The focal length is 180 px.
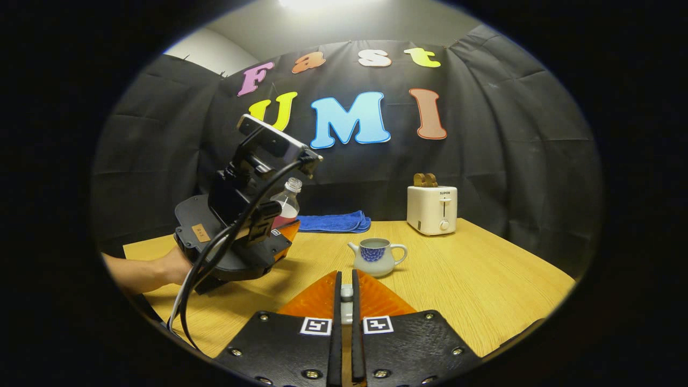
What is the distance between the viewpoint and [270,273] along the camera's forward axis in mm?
294

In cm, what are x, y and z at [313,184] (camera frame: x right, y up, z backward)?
(-13.9, 6.4, -73.3)

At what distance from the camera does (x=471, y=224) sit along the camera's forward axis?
52.8 cm

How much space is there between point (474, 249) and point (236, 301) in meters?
0.520

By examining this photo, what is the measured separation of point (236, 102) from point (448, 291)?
4.062ft

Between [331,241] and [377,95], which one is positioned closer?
[331,241]

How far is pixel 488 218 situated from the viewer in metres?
0.583

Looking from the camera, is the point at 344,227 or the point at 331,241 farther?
the point at 344,227

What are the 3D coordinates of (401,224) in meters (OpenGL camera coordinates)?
(0.214, -0.118, -0.626)

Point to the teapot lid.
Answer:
[346, 293]

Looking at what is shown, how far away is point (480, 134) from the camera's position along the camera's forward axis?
58.1 centimetres

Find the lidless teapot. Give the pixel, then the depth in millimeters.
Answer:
[376,256], 273 millimeters

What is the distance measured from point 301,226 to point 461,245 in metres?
0.518

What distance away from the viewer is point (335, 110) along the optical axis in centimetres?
69.1

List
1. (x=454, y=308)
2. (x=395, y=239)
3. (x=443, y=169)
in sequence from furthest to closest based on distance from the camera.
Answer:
1. (x=443, y=169)
2. (x=395, y=239)
3. (x=454, y=308)

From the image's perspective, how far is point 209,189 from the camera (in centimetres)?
72.4

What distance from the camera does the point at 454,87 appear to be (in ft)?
1.892

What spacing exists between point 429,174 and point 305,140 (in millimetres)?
542

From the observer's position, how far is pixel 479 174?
59.9 centimetres
